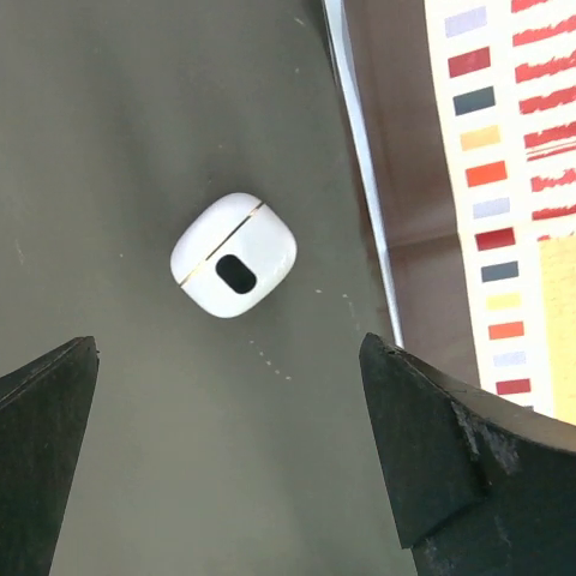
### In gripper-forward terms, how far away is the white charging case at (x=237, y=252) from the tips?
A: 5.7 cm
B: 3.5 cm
A

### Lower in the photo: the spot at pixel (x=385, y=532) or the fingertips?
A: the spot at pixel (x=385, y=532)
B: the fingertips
A

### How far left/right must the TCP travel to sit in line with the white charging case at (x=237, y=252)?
right by 0.4 cm

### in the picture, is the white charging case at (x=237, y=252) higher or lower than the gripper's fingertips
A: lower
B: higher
B

